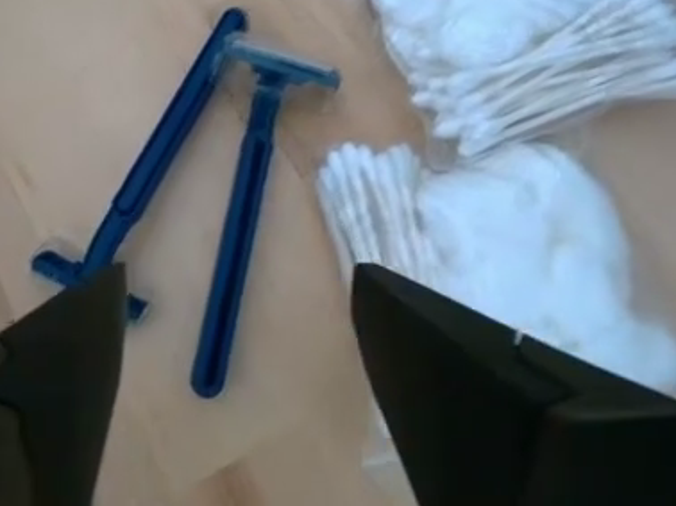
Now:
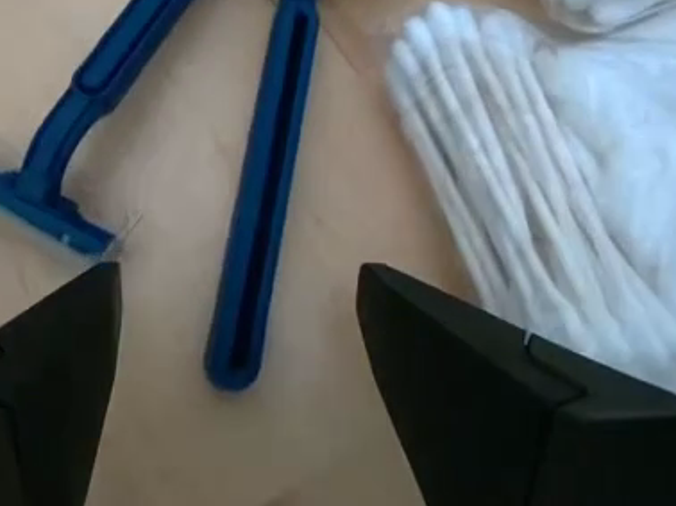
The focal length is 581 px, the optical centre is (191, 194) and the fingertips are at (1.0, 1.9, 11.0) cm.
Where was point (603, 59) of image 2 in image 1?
[455, 185]
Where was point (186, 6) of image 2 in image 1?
[183, 139]
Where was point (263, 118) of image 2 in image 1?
[232, 214]
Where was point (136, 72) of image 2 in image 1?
[151, 194]
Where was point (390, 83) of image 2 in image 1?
[318, 192]
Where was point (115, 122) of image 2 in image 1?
[139, 226]
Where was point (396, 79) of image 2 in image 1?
[321, 191]
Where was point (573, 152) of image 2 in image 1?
[427, 252]
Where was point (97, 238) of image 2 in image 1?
[130, 308]
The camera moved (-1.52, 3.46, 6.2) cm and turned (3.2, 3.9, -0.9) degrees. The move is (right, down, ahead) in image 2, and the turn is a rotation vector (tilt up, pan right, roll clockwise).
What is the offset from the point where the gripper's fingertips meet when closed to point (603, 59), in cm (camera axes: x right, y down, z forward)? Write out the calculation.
Same point in image 1: (455, 185)
Lens distortion: small
With the camera's turn undone = (455, 185) rotated by (-3.2, -3.9, 0.9) degrees = (409, 221)
Disparity in x = 409 - 603 = -194 px
Pixels from centre = 409 - 191 = 218 px
Depth = (focal length · move right - pixels from centre · move ahead) / disparity = (581 · (-1.52) - 218 · 6.2) / (-194) = (-883.12 - 1351.6) / (-194) = -2234.72 / (-194) = 11.5 cm
Right of the camera = (x - centre x) · depth / focal length = (603 - 191) · 11.5 / 581 = 8.2 cm
Down from the camera = (y - centre y) · depth / focal length = (59 - 194) · 11.5 / 581 = -2.7 cm
From the fingertips = (right, down, depth) - fingertips = (8.2, -2.7, 11.5) - (1.0, 1.9, 11.0) = (7.2, -4.6, 0.5) cm
Between the fingers? no
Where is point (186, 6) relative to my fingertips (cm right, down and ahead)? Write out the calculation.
Same point in image 1: (183, 139)
Lens distortion: small
With the camera's turn undone = (183, 139) rotated by (-3.2, -3.9, 0.9) degrees = (144, 171)
Disparity in y = 171 - 6 = 165 px
Pixels from centre = 171 - 194 = -23 px
Depth = (focal length · move down - pixels from centre · move ahead) / disparity = (581 · 3.46 - (-23) · 6.2) / 165 = (2010.26 - (-142.6)) / 165 = 2152.86 / 165 = 13.0 cm
Right of the camera = (x - centre x) · depth / focal length = (186 - 191) · 13.0 / 581 = -0.1 cm
Down from the camera = (y - centre y) · depth / focal length = (6 - 194) · 13.0 / 581 = -4.2 cm
From the fingertips = (right, down, depth) - fingertips = (-0.1, -4.2, 13.0) - (1.0, 1.9, 11.0) = (-1.1, -6.1, 2.0) cm
Between the fingers? no
